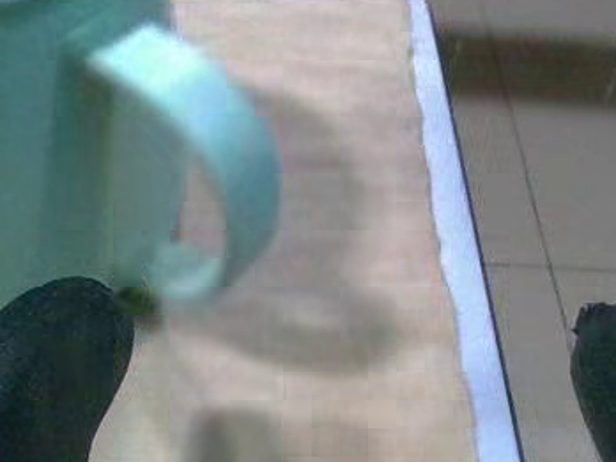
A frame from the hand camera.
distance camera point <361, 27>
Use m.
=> 0.234 meters, roughly.
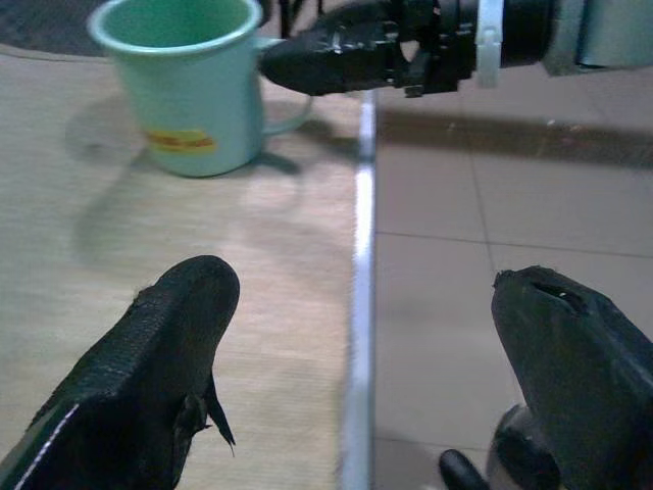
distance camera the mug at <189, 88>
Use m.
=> 0.203 meters, roughly.
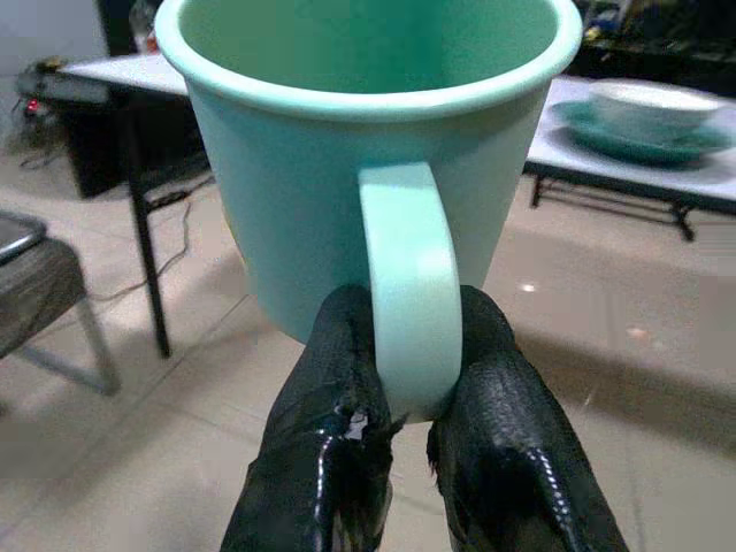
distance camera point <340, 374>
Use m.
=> 0.064 meters, roughly.
